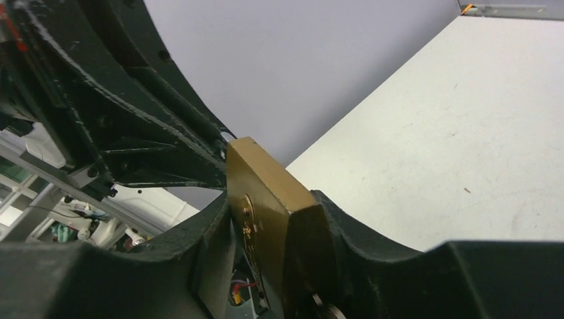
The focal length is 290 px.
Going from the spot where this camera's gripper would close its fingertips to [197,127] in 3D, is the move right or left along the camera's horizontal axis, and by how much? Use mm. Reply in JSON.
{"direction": "left", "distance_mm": 41}

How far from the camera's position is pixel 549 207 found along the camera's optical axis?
14.32 inches

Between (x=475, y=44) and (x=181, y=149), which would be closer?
(x=181, y=149)

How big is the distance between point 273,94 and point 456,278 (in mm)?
739

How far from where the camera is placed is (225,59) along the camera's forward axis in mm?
679

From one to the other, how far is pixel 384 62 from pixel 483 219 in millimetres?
519

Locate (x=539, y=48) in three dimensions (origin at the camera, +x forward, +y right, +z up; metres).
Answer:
(0.518, 0.471, 0.200)

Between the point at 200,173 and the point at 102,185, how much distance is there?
0.39 meters

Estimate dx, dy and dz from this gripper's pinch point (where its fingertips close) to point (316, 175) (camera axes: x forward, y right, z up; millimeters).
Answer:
(553, 93, -22)

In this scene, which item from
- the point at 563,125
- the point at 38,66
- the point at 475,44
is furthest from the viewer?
the point at 475,44

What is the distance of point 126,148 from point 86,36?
59 mm

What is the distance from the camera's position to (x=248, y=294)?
1.956ft

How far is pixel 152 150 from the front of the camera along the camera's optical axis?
0.520 feet

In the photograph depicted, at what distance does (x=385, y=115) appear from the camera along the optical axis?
674 millimetres

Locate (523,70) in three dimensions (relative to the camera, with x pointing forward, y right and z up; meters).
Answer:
(0.511, 0.436, 0.160)

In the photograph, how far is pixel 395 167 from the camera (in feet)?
1.85

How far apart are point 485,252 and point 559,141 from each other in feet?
1.72

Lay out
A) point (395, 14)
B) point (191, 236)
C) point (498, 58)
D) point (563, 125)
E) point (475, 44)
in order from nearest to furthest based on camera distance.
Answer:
1. point (191, 236)
2. point (563, 125)
3. point (498, 58)
4. point (475, 44)
5. point (395, 14)

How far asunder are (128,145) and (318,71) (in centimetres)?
65.8

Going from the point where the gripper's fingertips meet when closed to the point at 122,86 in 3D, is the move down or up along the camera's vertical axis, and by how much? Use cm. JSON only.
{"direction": "up", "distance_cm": 5.3}

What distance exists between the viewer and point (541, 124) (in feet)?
1.42

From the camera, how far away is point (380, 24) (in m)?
0.73

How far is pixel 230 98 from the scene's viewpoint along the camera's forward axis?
0.73 metres

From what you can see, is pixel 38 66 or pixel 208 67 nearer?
pixel 38 66

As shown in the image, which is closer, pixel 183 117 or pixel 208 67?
pixel 183 117

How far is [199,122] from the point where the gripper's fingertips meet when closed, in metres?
0.06

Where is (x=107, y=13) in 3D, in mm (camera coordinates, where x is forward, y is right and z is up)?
(145, -87, 74)
